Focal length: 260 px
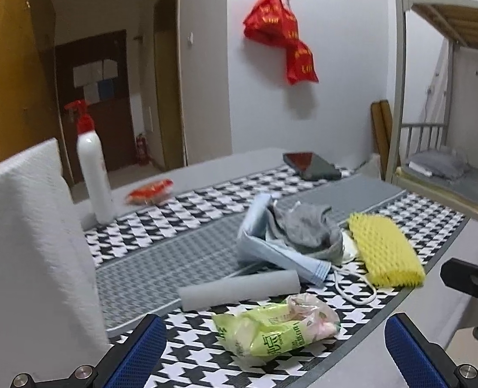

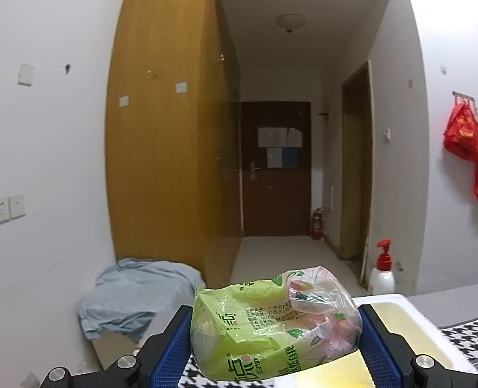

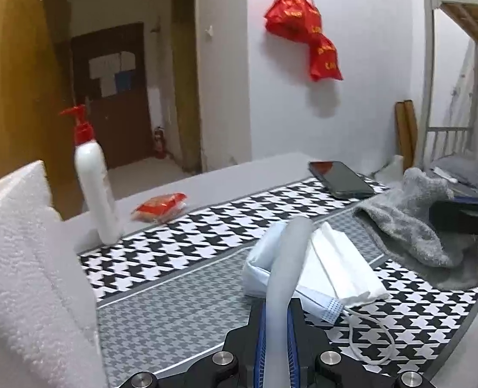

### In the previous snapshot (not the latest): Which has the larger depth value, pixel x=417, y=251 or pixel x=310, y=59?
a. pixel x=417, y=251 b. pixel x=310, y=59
b

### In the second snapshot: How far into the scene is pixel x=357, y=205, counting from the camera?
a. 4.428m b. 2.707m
b

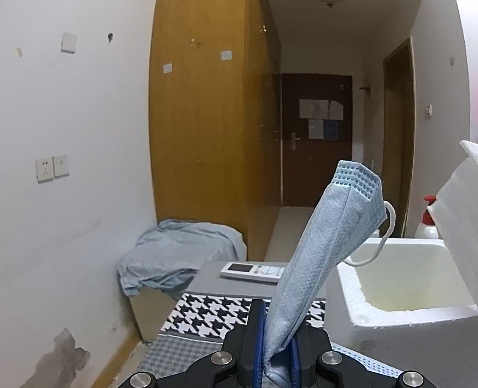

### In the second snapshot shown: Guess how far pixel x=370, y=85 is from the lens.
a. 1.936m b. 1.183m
a

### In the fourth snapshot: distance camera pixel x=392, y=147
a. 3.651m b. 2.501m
b

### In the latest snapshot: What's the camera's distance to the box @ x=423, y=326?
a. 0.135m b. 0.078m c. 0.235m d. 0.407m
a

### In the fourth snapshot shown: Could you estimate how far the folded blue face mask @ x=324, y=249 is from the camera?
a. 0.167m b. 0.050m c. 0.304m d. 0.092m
d

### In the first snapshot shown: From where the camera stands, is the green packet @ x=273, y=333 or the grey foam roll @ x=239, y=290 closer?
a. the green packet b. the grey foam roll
a

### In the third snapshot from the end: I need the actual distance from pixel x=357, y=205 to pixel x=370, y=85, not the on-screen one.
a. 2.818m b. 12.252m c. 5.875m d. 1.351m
d

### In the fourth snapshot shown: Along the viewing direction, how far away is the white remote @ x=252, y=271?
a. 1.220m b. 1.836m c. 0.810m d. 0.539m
d

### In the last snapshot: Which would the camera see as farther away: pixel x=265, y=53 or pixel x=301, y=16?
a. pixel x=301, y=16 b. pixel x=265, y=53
a

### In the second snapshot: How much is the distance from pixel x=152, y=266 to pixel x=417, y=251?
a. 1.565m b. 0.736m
a

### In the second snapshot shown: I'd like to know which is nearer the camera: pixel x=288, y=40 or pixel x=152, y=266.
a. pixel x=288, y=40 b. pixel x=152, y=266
b

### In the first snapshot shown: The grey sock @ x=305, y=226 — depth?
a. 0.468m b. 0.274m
b

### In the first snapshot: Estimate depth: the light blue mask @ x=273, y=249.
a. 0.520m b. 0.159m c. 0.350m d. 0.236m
d

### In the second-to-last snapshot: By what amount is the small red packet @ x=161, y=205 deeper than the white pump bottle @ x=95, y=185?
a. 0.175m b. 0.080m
b

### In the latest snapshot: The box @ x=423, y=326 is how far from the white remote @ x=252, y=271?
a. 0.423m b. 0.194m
a

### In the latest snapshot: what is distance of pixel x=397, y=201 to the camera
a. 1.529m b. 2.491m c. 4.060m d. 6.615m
b

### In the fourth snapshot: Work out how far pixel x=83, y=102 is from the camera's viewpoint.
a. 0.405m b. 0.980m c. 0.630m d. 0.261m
b

